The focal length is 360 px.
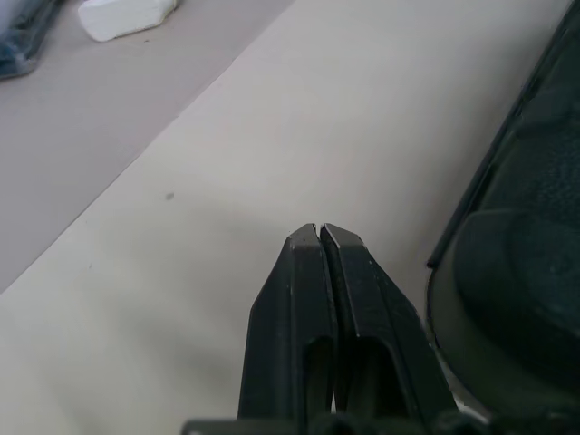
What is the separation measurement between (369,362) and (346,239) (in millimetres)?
27

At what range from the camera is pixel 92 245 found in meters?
0.166

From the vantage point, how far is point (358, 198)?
0.493ft

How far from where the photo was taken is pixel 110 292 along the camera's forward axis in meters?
0.144

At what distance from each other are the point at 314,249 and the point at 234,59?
0.195 metres

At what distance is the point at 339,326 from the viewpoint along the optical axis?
0.209 ft

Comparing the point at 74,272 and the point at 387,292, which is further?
the point at 74,272

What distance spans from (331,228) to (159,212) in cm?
10.8

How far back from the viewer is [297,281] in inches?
2.66

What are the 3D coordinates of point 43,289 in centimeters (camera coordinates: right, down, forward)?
(-10.9, 3.2, 15.7)

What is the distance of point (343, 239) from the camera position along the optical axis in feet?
0.260

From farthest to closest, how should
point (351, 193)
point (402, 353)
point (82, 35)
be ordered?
point (82, 35) > point (351, 193) > point (402, 353)

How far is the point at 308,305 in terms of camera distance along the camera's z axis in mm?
63

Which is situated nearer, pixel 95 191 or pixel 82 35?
pixel 95 191

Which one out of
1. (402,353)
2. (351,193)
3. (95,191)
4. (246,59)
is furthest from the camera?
(246,59)

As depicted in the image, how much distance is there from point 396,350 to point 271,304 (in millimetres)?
23

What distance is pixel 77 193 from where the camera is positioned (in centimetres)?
18.9

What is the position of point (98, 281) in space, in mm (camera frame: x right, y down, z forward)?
(-81, 27, 151)

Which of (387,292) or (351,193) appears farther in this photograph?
(351,193)

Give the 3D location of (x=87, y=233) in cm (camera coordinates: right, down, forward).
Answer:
(-9.7, 0.7, 17.1)

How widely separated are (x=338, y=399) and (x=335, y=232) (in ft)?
0.115

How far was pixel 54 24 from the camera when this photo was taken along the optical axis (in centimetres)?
28.8
